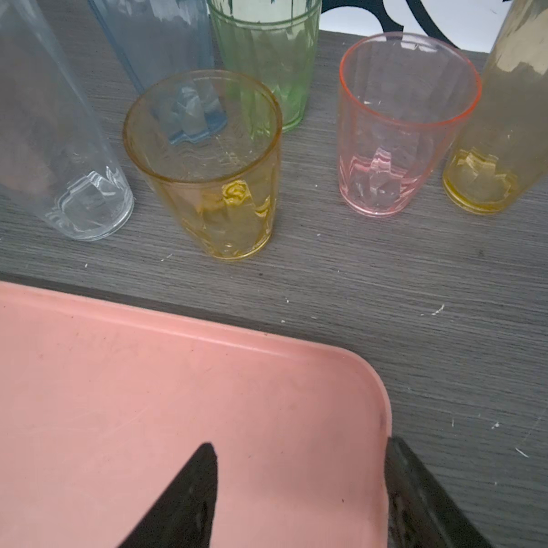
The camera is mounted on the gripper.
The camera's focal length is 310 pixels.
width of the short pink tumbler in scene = 7 centimetres
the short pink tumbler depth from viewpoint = 17 centimetres
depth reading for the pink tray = 19 centimetres
